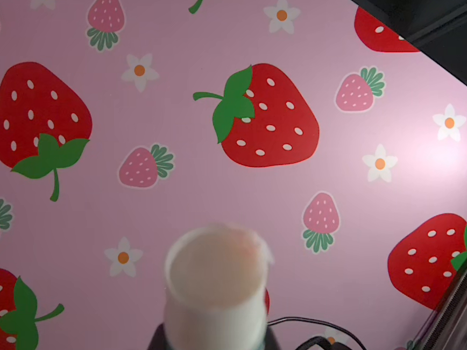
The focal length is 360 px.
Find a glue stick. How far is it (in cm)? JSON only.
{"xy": [216, 262], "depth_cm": 6.9}
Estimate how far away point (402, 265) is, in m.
0.63
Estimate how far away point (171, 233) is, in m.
0.61
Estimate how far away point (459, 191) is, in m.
0.64
